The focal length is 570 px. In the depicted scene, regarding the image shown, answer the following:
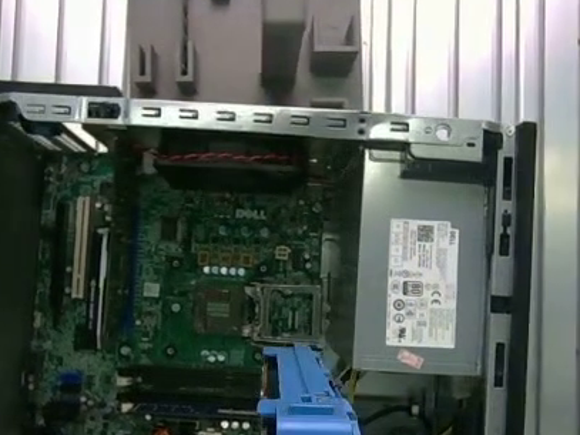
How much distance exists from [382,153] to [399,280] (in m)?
0.079

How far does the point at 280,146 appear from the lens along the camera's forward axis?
0.355m

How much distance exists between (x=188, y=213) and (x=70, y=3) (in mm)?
227

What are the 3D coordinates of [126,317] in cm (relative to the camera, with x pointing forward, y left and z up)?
(46.8, 13.9, -8.4)

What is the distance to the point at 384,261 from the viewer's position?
1.143 feet

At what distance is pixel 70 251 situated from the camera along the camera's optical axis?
0.473 meters

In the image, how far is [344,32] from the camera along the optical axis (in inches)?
20.41

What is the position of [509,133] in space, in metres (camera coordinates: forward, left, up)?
(0.353, -0.133, 0.051)

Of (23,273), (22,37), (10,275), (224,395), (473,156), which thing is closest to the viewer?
(473,156)

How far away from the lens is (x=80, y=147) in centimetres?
46.5

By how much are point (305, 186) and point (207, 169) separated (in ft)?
0.499

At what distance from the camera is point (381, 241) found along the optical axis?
1.147 ft

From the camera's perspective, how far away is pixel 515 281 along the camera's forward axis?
0.340m

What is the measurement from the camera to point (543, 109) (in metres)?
0.538

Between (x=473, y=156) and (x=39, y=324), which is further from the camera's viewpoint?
(x=39, y=324)

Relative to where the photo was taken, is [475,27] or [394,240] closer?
[394,240]

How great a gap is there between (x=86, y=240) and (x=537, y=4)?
46.4 centimetres

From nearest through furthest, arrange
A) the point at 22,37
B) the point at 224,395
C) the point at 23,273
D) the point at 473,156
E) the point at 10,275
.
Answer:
the point at 473,156
the point at 10,275
the point at 23,273
the point at 224,395
the point at 22,37

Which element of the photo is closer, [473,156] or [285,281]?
[473,156]

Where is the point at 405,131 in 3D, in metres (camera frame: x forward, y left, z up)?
(0.346, -0.069, 0.051)

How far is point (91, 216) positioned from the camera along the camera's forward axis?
1.551 ft

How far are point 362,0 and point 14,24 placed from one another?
12.59 inches

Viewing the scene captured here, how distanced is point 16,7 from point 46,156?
15.1 cm
